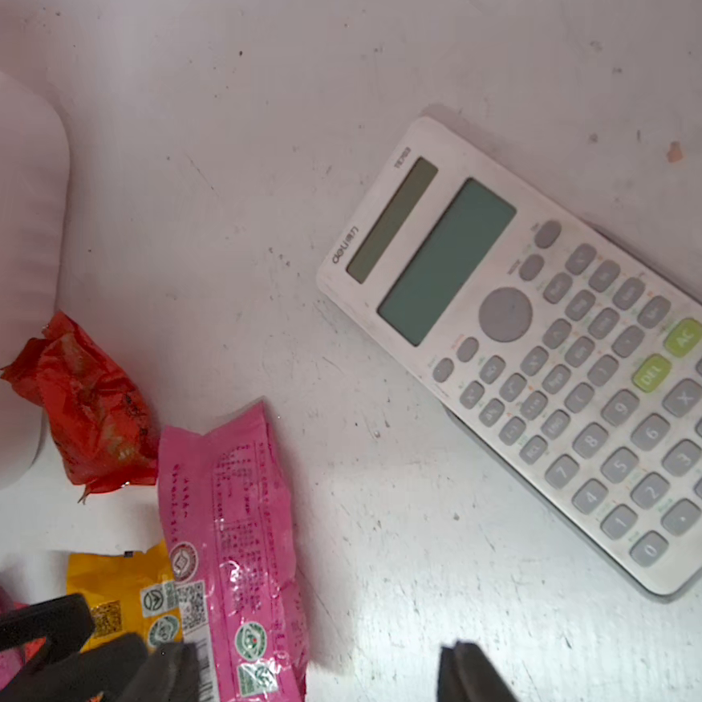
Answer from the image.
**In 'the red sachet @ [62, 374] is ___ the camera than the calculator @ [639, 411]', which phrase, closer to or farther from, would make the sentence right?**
Farther from.

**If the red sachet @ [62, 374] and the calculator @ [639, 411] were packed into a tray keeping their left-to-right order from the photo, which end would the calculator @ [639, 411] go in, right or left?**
Right.

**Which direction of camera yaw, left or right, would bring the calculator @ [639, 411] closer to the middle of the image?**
Right.

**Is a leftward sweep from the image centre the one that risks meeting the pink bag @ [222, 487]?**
Yes.

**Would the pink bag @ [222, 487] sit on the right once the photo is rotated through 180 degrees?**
Yes.

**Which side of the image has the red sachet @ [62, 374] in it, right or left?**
Left.

